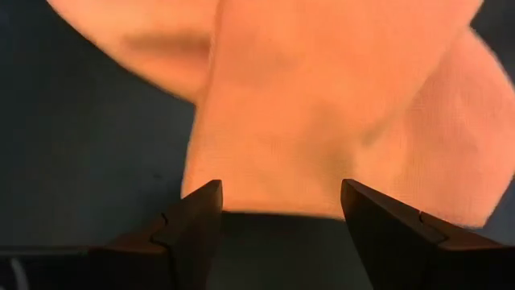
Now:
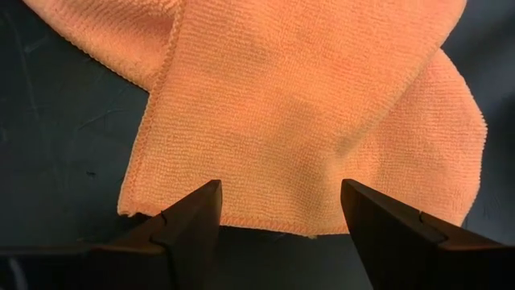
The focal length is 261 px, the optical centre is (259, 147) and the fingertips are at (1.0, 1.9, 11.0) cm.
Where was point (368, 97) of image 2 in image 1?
[387, 91]
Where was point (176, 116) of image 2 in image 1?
[220, 123]
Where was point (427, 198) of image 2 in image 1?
[459, 181]
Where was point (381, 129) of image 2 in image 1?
[407, 116]
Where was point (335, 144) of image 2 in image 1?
[360, 136]
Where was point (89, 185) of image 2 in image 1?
[156, 186]
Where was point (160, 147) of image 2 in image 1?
[208, 151]
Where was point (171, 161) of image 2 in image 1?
[218, 163]
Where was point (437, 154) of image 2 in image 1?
[468, 137]
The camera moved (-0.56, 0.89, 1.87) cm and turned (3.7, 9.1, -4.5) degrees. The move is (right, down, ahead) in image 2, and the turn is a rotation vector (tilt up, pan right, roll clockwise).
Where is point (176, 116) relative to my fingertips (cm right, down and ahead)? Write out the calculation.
Match in image 1: (220, 123)
Lens distortion: small
Corrected for the turn = (220, 123) rotated by (-3.7, -9.1, 4.5) degrees = (178, 135)
Shift in y = 135 - 116 = 19 px
Pixels from centre = 135 - 147 = -12 px
Depth = (focal length × move down - pixels from centre × move ahead) / shift = (261 × 0.89 - (-12) × 1.87) / 19 = (232.29 - (-22.44)) / 19 = 254.73 / 19 = 13.4 cm
Right of the camera = (x - centre x) × depth / focal length = (176 - 259) × 13.4 / 261 = -4.3 cm
Down from the camera = (y - centre y) × depth / focal length = (116 - 147) × 13.4 / 261 = -1.6 cm
From the fingertips = (right, down, depth) - fingertips = (-4.3, -1.6, 13.4) - (1.0, 1.9, 11.0) = (-5.3, -3.5, 2.4) cm
Between the fingers? no
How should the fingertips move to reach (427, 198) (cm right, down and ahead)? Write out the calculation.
Match in image 1: (459, 181)
Lens distortion: small
Corrected for the turn = (459, 181) rotated by (-3.7, -9.1, 4.5) degrees = (398, 207)
Shift in x = 398 - 427 = -29 px
Pixels from centre = 398 - 259 = 139 px
Depth = (focal length × move right - pixels from centre × move ahead) / shift = (261 × (-0.56) - 139 × 1.87) / (-29) = (-146.16 - 259.93) / (-29) = -406.09 / (-29) = 14.0 cm
Right of the camera = (x - centre x) × depth / focal length = (427 - 259) × 14.0 / 261 = 9.0 cm
Down from the camera = (y - centre y) × depth / focal length = (198 - 147) × 14.0 / 261 = 2.7 cm
From the fingertips = (right, down, depth) - fingertips = (9.0, 2.7, 14.0) - (1.0, 1.9, 11.0) = (8.0, 0.8, 3.0) cm
Between the fingers? no
